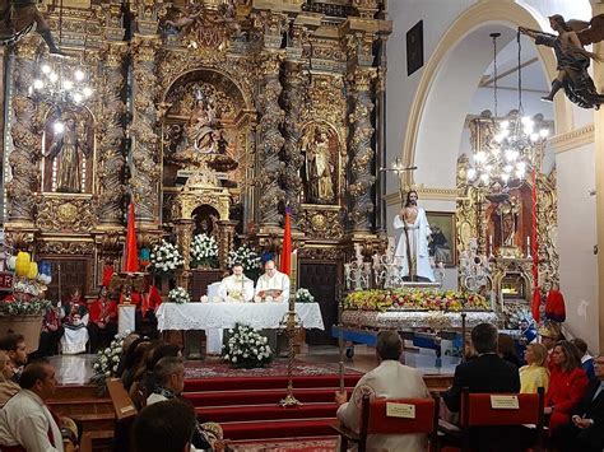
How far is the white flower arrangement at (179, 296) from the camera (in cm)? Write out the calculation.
Opposite edges: (167, 295), (189, 295)
Real span ≈ 34.7 cm
Span in the image = 189 - 167 = 22 px
Focal length ≈ 740 px
Depth = focal length * real span / span in the image = 740 * 34.7 / 22 = 1167.2 cm
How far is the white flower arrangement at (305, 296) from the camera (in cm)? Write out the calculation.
Opposite edges: (295, 297), (314, 297)
Real span ≈ 33.2 cm
Span in the image = 314 - 295 = 19 px
Depth = focal length * real span / span in the image = 740 * 33.2 / 19 = 1293.1 cm
